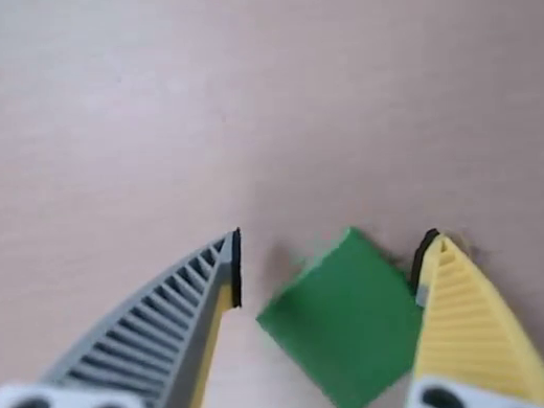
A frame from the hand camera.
How wide is the green square @ x=345, y=333 where the fingers would close on it (centimetres)? A rough figure will do. Answer in JSON. -> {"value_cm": 4}
